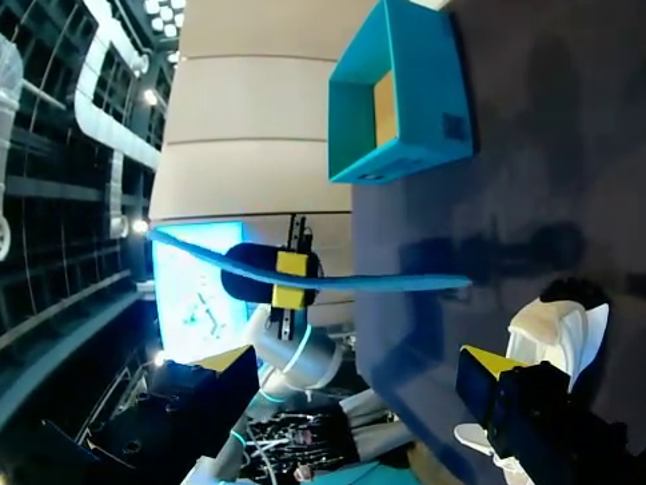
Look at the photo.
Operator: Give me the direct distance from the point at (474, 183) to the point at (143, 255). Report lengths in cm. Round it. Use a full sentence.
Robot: The 3D distance between the point at (474, 183) and the point at (143, 255) comes to 620 cm.
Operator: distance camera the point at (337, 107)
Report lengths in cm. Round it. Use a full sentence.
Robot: From the lens, the point at (337, 107) is about 69 cm away.
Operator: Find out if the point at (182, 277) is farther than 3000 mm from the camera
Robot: no
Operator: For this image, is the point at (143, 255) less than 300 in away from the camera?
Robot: yes
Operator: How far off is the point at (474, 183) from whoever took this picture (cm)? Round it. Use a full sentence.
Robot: The camera sees the point at (474, 183) at a depth of 39 cm.
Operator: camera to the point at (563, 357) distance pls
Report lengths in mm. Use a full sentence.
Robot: The point at (563, 357) has a depth from the camera of 164 mm.
